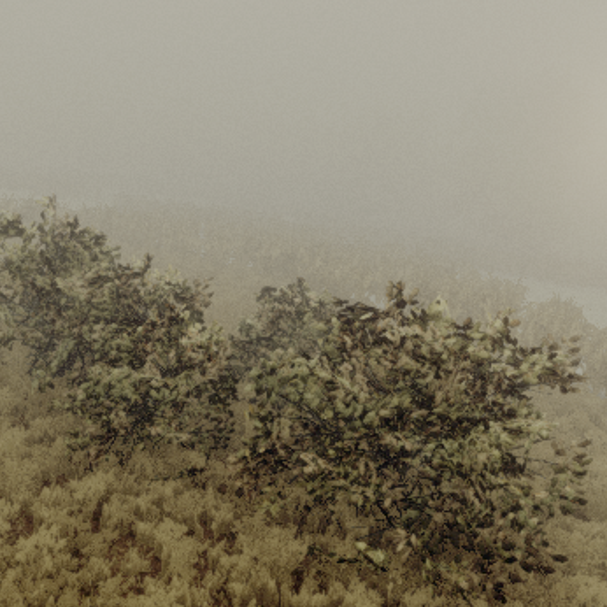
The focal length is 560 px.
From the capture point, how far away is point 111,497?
7296 mm

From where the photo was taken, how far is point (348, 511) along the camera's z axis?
819 centimetres

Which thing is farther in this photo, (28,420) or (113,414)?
(28,420)

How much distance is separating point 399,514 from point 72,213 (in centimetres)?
2703

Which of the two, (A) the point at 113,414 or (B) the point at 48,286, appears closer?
(A) the point at 113,414

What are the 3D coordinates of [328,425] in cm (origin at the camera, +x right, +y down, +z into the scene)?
(30, 161, 764)

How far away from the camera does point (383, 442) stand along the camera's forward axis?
22.4 ft

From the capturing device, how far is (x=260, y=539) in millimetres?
7495

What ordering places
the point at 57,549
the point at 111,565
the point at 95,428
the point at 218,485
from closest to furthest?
the point at 57,549 → the point at 111,565 → the point at 218,485 → the point at 95,428

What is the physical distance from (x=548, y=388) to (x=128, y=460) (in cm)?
1174

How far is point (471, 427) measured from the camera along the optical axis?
7013mm

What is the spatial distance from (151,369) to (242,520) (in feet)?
8.19

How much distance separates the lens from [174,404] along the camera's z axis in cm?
931

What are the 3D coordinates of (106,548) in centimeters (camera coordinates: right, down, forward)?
(-231, 282, 645)

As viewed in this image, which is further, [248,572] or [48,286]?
[48,286]

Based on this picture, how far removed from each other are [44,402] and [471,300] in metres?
17.1

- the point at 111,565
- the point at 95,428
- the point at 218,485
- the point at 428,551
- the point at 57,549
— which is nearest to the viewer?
the point at 57,549

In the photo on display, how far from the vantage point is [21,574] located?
5621 mm
